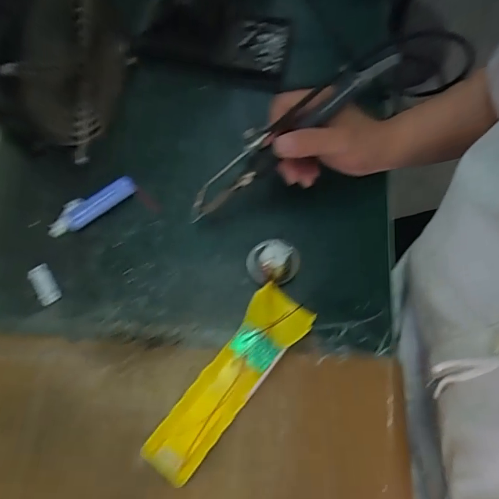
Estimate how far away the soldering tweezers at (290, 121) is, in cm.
34.6
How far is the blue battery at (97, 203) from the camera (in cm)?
40.1
